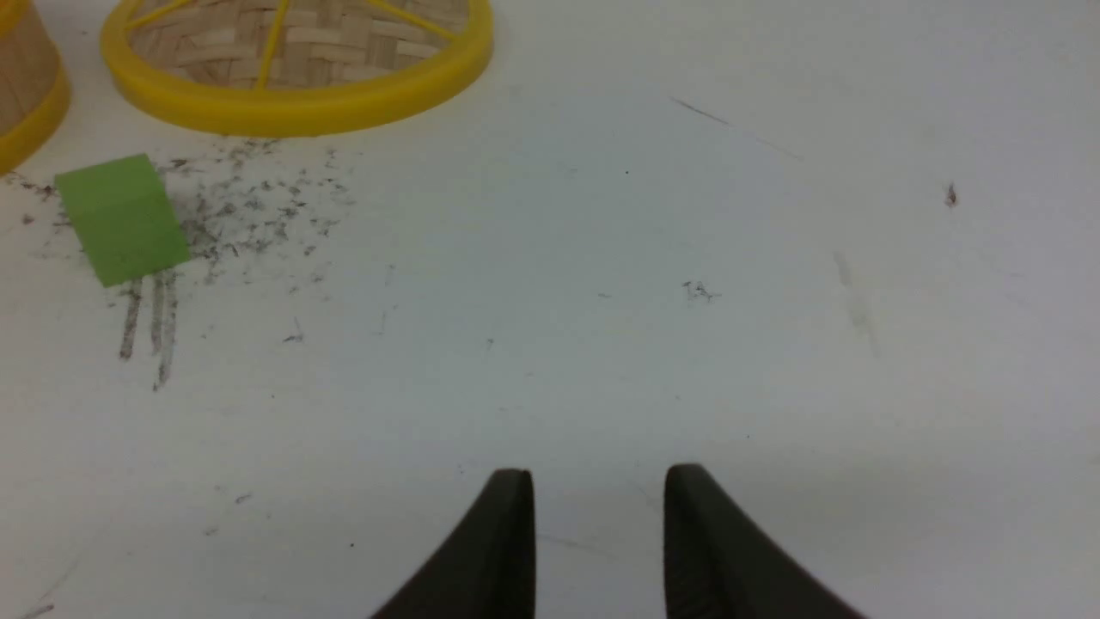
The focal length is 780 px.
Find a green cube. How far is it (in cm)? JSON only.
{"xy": [113, 192], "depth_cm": 29.8}
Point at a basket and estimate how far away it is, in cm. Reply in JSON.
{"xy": [238, 67], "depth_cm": 39.9}
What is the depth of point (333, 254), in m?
0.329
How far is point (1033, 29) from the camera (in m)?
0.523
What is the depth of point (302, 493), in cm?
24.5
